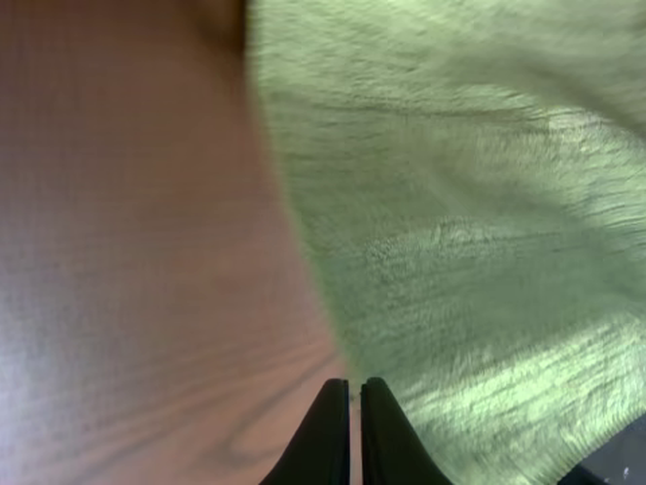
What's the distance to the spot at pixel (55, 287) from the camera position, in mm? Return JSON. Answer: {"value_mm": 148}
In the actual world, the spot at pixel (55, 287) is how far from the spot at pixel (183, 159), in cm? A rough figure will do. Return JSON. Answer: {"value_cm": 6}
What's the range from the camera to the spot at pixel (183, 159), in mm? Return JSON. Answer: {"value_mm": 161}
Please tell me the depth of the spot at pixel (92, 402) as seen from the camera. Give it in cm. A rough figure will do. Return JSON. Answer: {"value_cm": 17}
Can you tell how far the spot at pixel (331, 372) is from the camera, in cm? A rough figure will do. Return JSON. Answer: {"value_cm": 29}
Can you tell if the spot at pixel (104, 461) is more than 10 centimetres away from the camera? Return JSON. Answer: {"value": true}
